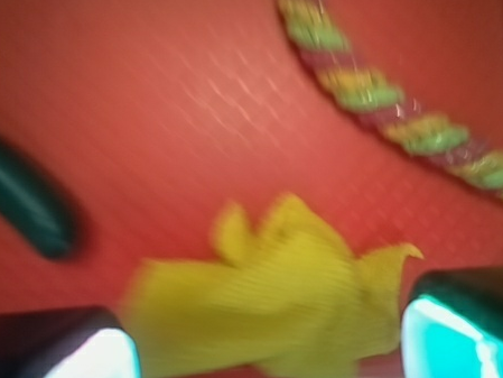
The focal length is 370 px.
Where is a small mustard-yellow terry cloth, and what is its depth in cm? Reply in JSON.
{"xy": [269, 305], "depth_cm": 16.6}
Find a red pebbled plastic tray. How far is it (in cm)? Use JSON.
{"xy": [136, 58], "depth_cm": 16.8}
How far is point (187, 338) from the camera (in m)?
0.16
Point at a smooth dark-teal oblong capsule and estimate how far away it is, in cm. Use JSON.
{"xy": [7, 193], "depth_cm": 14.9}
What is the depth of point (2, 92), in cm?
16.3
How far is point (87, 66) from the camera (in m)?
0.17
